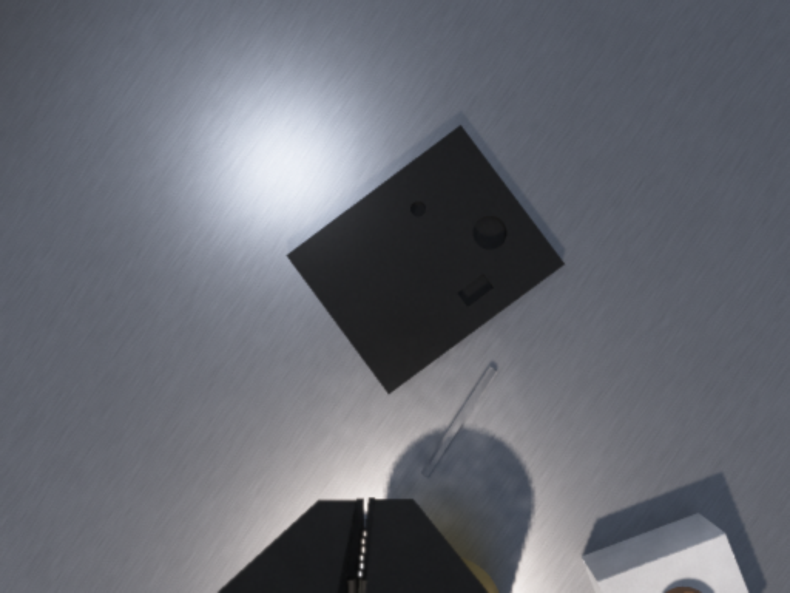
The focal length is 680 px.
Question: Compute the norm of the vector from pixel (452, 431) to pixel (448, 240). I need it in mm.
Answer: 113

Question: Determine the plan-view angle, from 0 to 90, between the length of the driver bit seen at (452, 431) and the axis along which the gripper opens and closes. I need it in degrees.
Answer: 56

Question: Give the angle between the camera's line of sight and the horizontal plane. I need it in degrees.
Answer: 88

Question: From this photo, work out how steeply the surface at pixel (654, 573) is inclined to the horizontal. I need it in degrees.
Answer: 0

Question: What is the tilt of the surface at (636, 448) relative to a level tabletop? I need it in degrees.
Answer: 0

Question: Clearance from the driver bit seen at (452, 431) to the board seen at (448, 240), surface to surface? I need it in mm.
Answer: 23

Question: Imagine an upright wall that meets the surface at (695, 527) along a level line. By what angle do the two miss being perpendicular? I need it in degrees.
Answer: 90

